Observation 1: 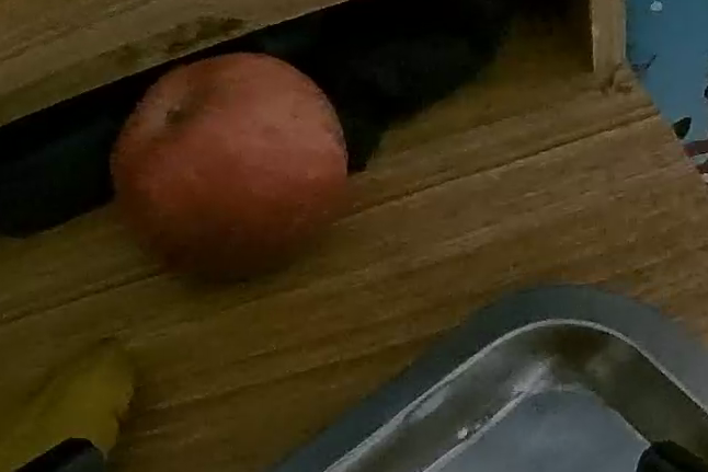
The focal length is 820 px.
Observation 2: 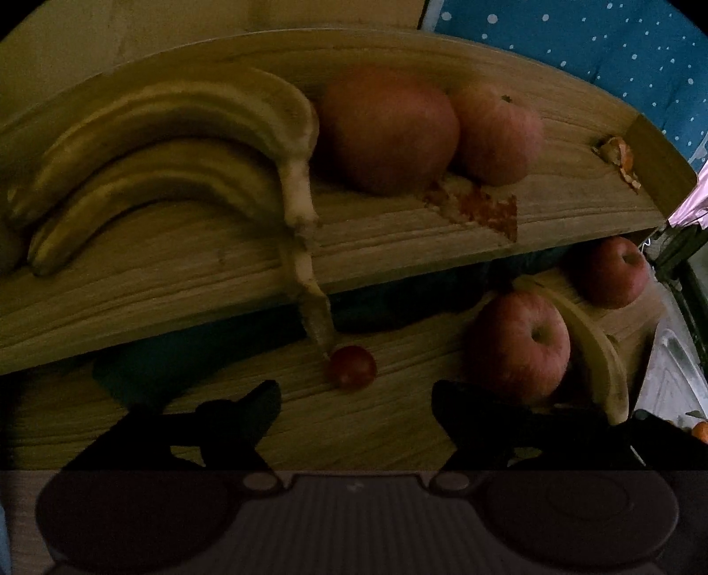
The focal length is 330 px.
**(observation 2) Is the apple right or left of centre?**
Right

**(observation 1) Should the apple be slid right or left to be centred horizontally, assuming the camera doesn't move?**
Right

